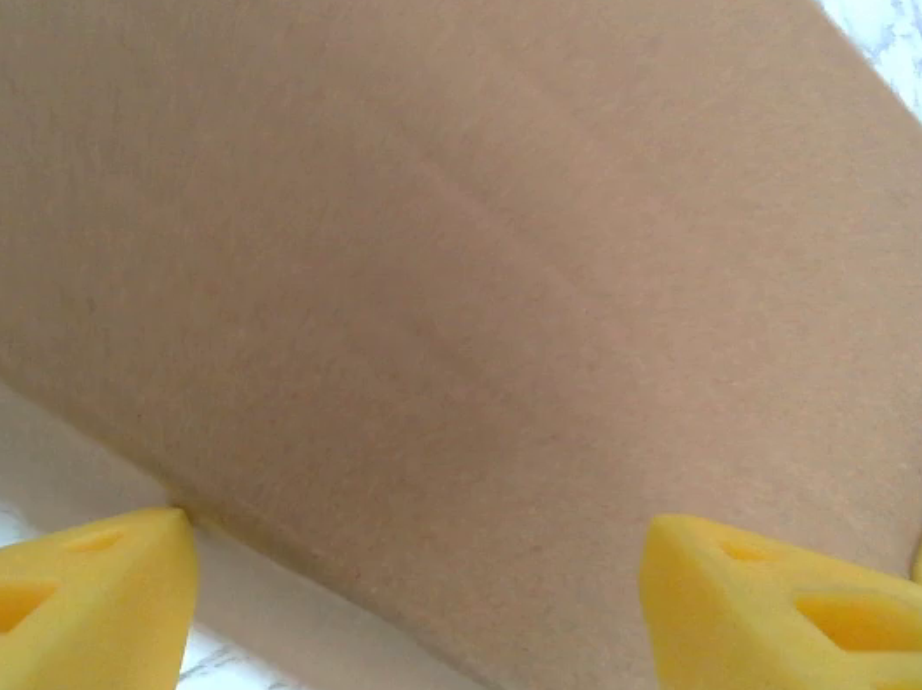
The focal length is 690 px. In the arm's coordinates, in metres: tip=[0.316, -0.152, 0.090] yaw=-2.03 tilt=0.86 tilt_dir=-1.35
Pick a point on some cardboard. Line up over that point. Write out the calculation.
Cardboard: pixel (464, 248)
Spot straight below the gripper: (391, 534)
Offset right in the image ~ 0.017 m
Offset up in the image ~ 0.043 m
Image right, in the arm's axes = (cos(yaw), sin(yaw)) = (cos(-2.03), sin(-2.03)) = (-0.443, -0.896)
Image up, in the arm's axes = (-sin(yaw), cos(yaw)) = (0.896, -0.443)
Move = offset right * image right + offset up * image up = 0.017 * (-0.443, -0.896) + 0.043 * (0.896, -0.443) = (0.031, -0.034) m
New position = tip + move = (0.316, -0.152) + (0.031, -0.034) = (0.347, -0.186) m
Distance to move = sqrt(0.031**2 + (-0.034)**2) = 0.046 m
Lined up to begin with (within 0.02 m)? 0.046 >= 0.02, so no
